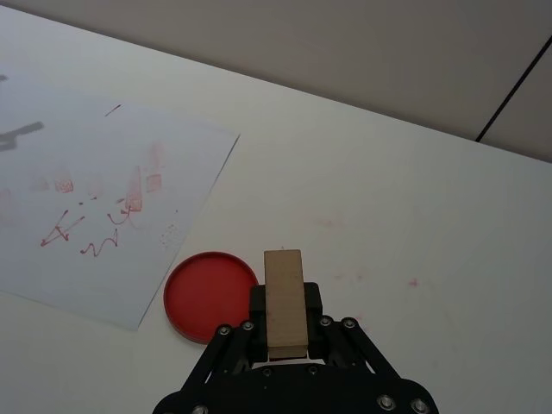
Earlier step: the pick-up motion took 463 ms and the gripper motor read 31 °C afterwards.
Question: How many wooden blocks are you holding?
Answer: I am holding one wooden block.

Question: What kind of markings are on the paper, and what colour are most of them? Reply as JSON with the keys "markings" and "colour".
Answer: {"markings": "scribbles and smudges", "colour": "red"}

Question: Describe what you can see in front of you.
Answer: My black gripper is holding a plain wooden block above a white surface. A round red object sits just to the left of the gripper, and a sheet of paper with red scribbles and smudges lies beyond it on the left. The right side of the surface is mostly clear apart from a few faint reddish marks.

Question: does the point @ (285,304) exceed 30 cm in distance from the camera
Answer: no

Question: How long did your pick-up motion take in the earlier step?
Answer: The pick-up motion took 463 ms.

